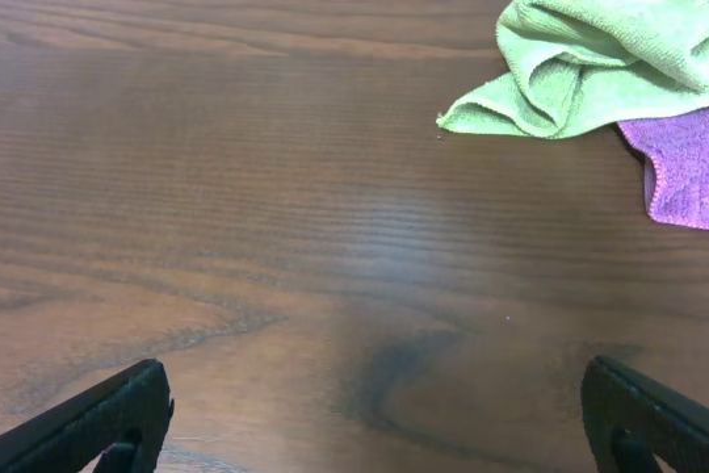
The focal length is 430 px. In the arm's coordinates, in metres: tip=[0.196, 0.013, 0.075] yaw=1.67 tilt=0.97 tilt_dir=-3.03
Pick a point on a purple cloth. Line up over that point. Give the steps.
Purple cloth: at (689, 142)
Where the gripper would land: (375, 435)
Error right in the image ≈ 0.160 m
Error up in the image ≈ 0.131 m
Image right, in the arm's axes = (cos(yaw), sin(yaw)) = (cos(1.67), sin(1.67)) = (-0.099, 0.995)
Image up, in the arm's axes = (-sin(yaw), cos(yaw)) = (-0.995, -0.099)
Move = error right * image right + error up * image up = 0.160 * (-0.099, 0.995) + 0.131 * (-0.995, -0.099) = (-0.146, 0.146) m
Target = tip + move = (0.196, 0.013) + (-0.146, 0.146) = (0.050, 0.159) m
Length of the move = sqrt((-0.146)^2 + 0.146^2) = 0.206 m
Already lined up (within 0.02 m)? 0.206 >= 0.02, so no
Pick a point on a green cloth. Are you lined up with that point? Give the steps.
Green cloth: at (616, 59)
Where the gripper would land: (375, 435)
Error right in the image ≈ 0.130 m
Error up in the image ≈ 0.177 m
Image right, in the arm's axes = (cos(yaw), sin(yaw)) = (cos(1.67), sin(1.67)) = (-0.099, 0.995)
Image up, in the arm's axes = (-sin(yaw), cos(yaw)) = (-0.995, -0.099)
Move = error right * image right + error up * image up = 0.130 * (-0.099, 0.995) + 0.177 * (-0.995, -0.099) = (-0.189, 0.112) m
Target = tip + move = (0.196, 0.013) + (-0.189, 0.112) = (0.007, 0.125) m
Length of the move = sqrt((-0.189)^2 + 0.112^2) = 0.220 m
Lined up (within 0.02 m)? 0.220 >= 0.02, so no
